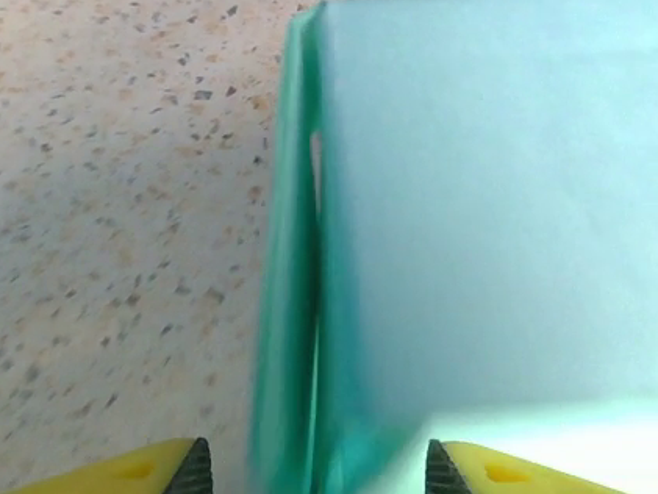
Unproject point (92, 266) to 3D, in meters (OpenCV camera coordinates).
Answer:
(-0.059, 0.005, 0.151)

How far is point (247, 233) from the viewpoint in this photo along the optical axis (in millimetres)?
153

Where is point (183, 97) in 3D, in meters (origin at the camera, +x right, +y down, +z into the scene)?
(-0.040, -0.041, 0.165)

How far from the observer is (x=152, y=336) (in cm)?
14.6

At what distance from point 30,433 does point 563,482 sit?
0.118 m

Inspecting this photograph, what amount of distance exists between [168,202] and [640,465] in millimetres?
126

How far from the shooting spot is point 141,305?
14.8 centimetres

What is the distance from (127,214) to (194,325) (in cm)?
3.5

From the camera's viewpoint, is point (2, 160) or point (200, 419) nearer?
point (200, 419)

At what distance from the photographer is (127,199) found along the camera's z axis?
15.6 centimetres

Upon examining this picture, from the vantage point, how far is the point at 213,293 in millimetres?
149

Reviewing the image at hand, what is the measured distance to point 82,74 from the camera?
16.8 cm

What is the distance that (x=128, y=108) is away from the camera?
0.165m

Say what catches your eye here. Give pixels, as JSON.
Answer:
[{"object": "box", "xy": [560, 188]}]

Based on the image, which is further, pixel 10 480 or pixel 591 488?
pixel 10 480

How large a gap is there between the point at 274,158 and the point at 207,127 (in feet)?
0.068

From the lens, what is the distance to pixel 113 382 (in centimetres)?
14.2

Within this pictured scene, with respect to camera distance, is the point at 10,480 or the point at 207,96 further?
the point at 207,96
